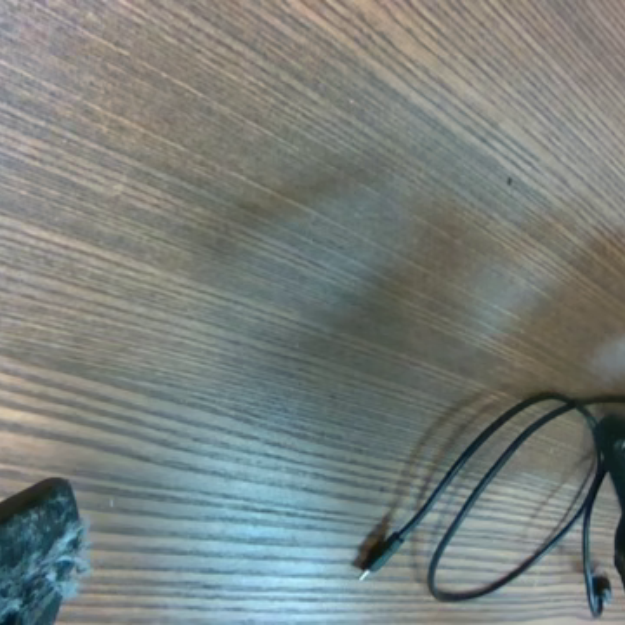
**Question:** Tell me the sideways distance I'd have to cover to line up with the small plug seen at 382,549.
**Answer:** About 0.014m right, I think.

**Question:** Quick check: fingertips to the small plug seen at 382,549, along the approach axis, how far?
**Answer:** Around 0.119m to go.

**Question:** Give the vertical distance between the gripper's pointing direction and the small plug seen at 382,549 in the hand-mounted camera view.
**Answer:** 0.145m down relative to the gripper axis.

